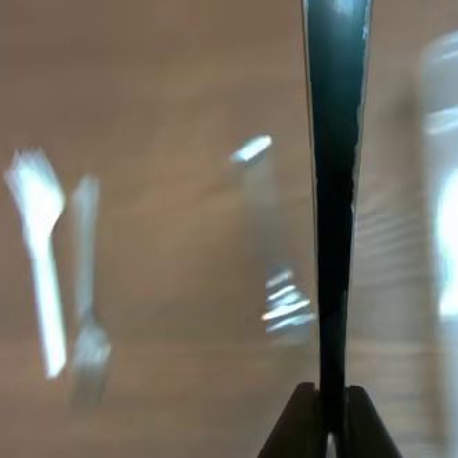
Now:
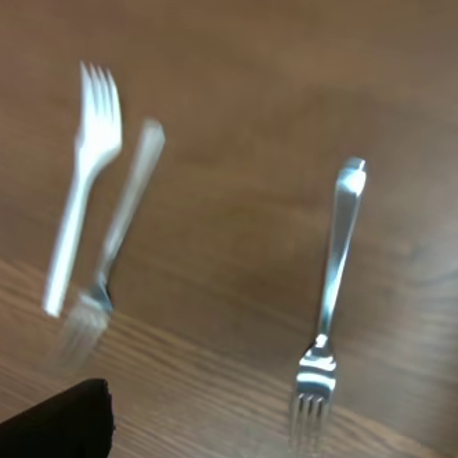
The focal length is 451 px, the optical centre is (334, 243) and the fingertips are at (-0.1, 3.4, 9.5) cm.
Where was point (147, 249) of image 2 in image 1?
[116, 280]
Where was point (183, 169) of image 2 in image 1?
[120, 203]
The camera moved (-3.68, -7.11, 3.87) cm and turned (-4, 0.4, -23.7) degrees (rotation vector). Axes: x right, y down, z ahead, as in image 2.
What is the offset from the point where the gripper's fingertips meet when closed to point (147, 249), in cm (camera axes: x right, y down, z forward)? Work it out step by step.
In image 1: (116, 280)
Lens distortion: small
Without the rotation = (116, 280) rotated by (4, -0.4, 23.7) degrees = (121, 157)
Disparity in y = 157 − 249 = -92 px
Pixels from centre = 157 − 243 = -86 px
Depth = (focal length × move down − pixels from centre × move ahead) ÷ disparity = (451 × (-7.11) − (-86) × 3.87) ÷ (-92) = (-3206.61 − (-332.82)) ÷ (-92) = -2873.79 ÷ (-92) = 31.2 cm
Right of the camera = (x − centre x) × depth ÷ focal length = (147 − 334) × 31.2 ÷ 451 = -12.9 cm
Down from the camera = (y − centre y) × depth ÷ focal length = (249 − 243) × 31.2 ÷ 451 = 0.4 cm
From the fingertips = (right, down, depth) − fingertips = (-12.9, 0.4, 31.2) − (-0.1, 3.4, 9.5) = (-12.8, -3.0, 21.7) cm
Is that point where the fingertips would close? no
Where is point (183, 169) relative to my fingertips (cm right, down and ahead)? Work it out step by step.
In image 1: (120, 203)
Lens distortion: small
Without the rotation = (120, 203) rotated by (4, -0.4, 23.7) degrees = (154, 87)
Disparity in y = 87 − 169 = -82 px
Pixels from centre = 87 − 243 = -156 px
Depth = (focal length × move down − pixels from centre × move ahead) ÷ disparity = (451 × (-7.11) − (-156) × 3.87) ÷ (-82) = (-3206.61 − (-603.72)) ÷ (-82) = -2602.89 ÷ (-82) = 31.7 cm
Right of the camera = (x − centre x) × depth ÷ focal length = (183 − 334) × 31.7 ÷ 451 = -10.6 cm
Down from the camera = (y − centre y) × depth ÷ focal length = (169 − 243) × 31.7 ÷ 451 = -5.2 cm
From the fingertips = (right, down, depth) − fingertips = (-10.6, -5.2, 31.7) − (-0.1, 3.4, 9.5) = (-10.5, -8.6, 22.2) cm
Is that point where the fingertips would close? no
